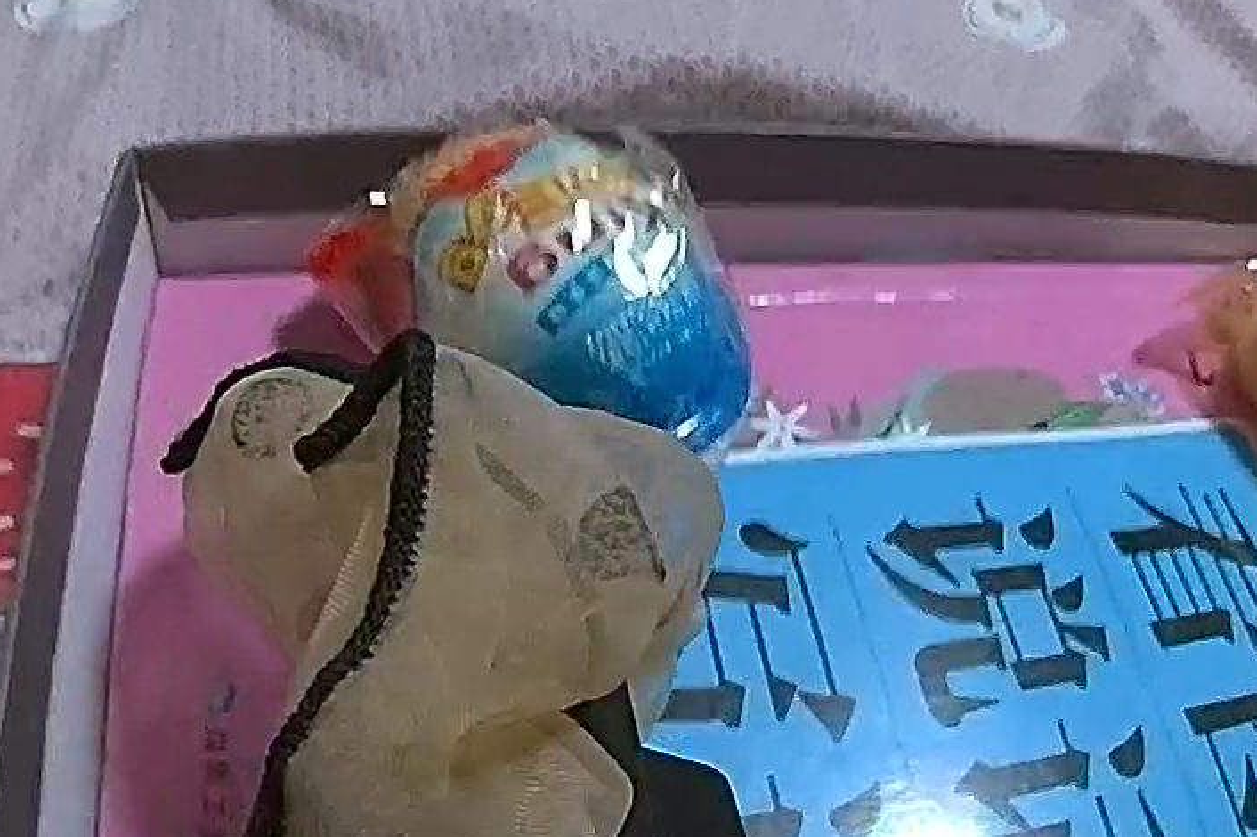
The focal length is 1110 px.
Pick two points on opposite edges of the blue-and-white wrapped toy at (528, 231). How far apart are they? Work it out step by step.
True size ≈ 5.9 cm
Edges: (404, 171), (748, 339)
Size in pixels = √((748 − 404)² + (339 − 171)²) = 383 px
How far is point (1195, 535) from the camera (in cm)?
18.1
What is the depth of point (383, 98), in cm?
24.1
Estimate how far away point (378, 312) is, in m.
0.173
